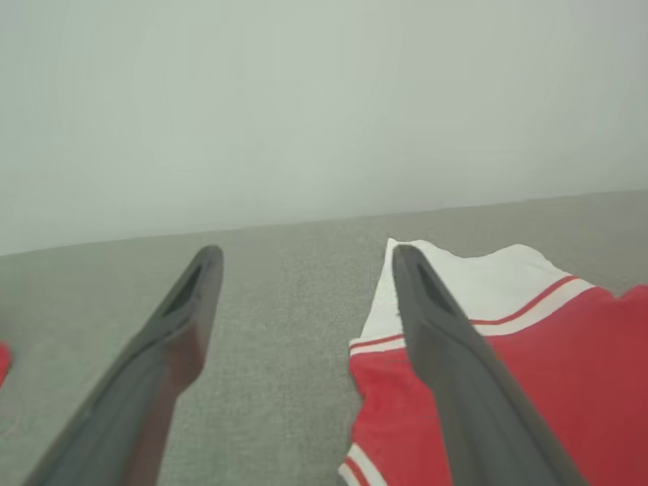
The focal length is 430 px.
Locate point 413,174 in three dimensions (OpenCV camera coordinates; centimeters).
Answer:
(12.1, -9.3, 58.3)

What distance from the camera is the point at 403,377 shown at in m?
0.230

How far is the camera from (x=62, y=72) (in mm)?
460

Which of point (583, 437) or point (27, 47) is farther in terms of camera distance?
point (27, 47)

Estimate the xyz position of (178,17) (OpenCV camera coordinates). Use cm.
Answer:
(-16.1, -25.0, 45.7)

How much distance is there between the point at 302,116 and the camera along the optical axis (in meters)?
0.526

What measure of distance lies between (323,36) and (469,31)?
6.93 inches

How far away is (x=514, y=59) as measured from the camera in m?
0.533

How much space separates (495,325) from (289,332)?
13.0 cm

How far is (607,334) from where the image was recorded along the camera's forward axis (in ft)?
0.808

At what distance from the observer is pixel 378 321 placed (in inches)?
11.04

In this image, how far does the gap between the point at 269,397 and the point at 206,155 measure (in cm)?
37.3

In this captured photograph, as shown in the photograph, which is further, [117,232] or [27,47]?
[117,232]

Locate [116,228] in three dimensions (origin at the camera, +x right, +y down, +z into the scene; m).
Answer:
(-0.276, -0.020, 0.548)

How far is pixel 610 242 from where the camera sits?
1.210ft

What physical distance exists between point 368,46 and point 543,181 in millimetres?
318

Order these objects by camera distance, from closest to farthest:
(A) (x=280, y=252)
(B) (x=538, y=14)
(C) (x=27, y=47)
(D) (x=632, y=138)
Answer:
1. (A) (x=280, y=252)
2. (C) (x=27, y=47)
3. (B) (x=538, y=14)
4. (D) (x=632, y=138)

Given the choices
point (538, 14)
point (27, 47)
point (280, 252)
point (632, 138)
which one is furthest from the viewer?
point (632, 138)

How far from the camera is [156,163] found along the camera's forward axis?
0.522m

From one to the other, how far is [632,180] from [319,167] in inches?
18.36

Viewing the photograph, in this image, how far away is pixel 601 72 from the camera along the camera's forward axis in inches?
21.87

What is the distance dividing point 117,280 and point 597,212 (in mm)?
455

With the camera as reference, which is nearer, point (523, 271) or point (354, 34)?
point (523, 271)
